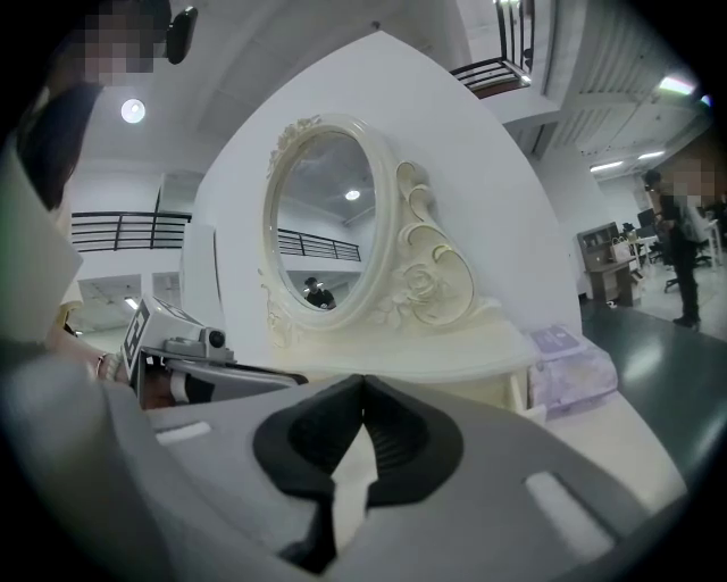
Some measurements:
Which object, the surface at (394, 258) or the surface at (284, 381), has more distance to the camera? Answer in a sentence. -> The surface at (394, 258) is further.
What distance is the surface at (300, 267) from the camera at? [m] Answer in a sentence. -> The depth is 0.539 m.
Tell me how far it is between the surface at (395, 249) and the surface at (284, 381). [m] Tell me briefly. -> Straight line: 0.278 m.
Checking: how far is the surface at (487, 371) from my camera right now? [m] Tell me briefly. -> About 0.136 m.
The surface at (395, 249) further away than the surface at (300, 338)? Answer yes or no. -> no
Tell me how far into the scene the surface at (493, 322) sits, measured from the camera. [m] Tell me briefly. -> 0.237 m from the camera.
